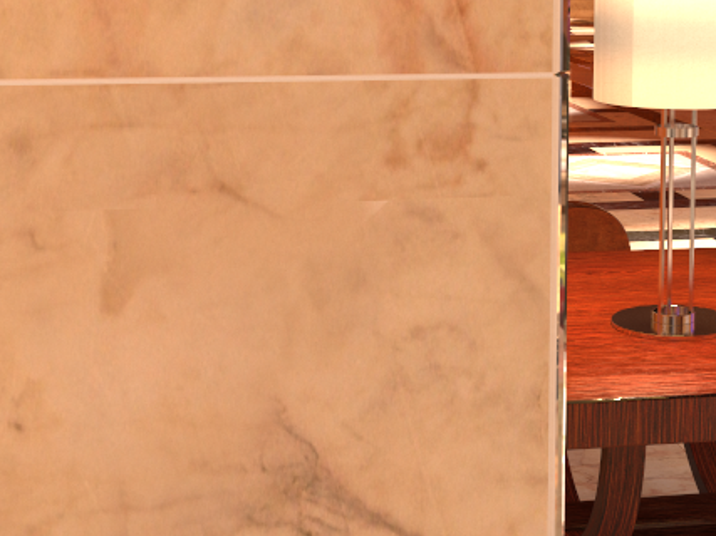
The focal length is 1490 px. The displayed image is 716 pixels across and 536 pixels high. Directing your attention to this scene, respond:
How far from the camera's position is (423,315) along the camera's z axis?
4.30 feet

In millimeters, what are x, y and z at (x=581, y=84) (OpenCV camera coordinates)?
(1959, -1605, 12966)

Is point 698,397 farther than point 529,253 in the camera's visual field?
Yes

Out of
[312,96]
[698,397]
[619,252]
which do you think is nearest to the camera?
[312,96]

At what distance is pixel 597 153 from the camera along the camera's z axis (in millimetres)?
8913

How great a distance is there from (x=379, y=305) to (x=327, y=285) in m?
0.05

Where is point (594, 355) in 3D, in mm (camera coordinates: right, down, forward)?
(440, 165, 2785)

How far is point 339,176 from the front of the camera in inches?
50.1

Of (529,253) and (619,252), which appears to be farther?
(619,252)

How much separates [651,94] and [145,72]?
66.0 inches

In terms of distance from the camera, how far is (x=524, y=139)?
129cm

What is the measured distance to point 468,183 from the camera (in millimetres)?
1289

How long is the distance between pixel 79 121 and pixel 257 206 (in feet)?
0.52

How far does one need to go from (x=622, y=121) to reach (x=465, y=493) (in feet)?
30.5

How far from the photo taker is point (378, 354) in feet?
4.30

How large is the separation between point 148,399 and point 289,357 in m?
0.12

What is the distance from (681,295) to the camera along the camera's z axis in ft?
10.6

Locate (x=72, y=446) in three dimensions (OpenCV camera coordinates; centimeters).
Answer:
(-23, 14, 130)

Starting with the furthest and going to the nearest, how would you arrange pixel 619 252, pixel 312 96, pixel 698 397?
pixel 619 252
pixel 698 397
pixel 312 96

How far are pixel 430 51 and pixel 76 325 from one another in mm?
368

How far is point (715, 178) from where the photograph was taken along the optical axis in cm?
796

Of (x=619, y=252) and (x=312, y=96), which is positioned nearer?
(x=312, y=96)

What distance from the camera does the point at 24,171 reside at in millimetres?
1240
